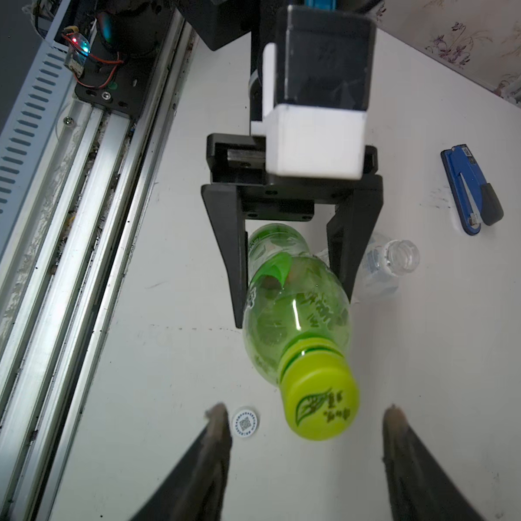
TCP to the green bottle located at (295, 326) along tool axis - 4.1 cm
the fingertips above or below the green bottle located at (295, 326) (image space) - below
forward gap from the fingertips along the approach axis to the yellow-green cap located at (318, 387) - 0.8 cm
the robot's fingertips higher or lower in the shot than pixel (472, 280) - lower
